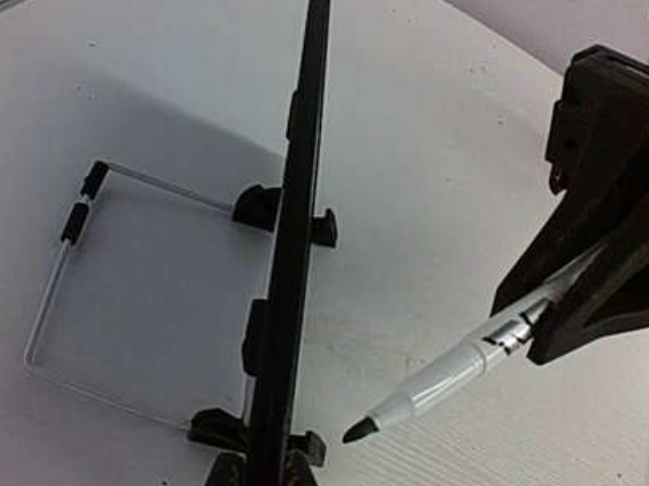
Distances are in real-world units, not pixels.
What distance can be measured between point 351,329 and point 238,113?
0.203 meters

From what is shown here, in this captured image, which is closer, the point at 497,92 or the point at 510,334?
the point at 510,334

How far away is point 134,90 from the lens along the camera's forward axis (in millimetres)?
413

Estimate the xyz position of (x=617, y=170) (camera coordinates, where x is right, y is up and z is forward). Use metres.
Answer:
(0.083, 0.018, 0.138)

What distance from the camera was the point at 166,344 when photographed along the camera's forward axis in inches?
12.08

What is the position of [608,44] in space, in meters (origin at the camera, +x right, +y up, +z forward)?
(0.423, 0.279, 0.695)

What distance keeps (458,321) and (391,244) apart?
7.7 cm

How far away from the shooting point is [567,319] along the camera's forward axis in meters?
0.123

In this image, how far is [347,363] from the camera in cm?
34.3

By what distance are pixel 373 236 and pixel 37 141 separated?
259 mm

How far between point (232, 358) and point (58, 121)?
0.220m

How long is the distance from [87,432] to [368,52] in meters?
0.467

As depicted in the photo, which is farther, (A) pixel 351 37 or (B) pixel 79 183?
(A) pixel 351 37

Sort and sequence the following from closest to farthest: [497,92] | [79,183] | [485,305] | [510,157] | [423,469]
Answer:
[423,469] < [79,183] < [485,305] < [510,157] < [497,92]

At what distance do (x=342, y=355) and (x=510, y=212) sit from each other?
237 millimetres

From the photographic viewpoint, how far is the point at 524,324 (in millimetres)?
123

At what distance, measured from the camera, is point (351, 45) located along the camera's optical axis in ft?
1.843

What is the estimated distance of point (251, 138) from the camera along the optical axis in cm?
42.7

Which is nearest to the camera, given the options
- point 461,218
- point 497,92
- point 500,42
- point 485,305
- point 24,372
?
point 24,372

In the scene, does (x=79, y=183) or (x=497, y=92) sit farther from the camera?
(x=497, y=92)

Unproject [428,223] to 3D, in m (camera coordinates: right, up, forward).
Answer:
(0.085, 0.015, 0.442)

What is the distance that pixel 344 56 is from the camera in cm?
54.2

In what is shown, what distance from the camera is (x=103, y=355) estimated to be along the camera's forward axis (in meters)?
0.288
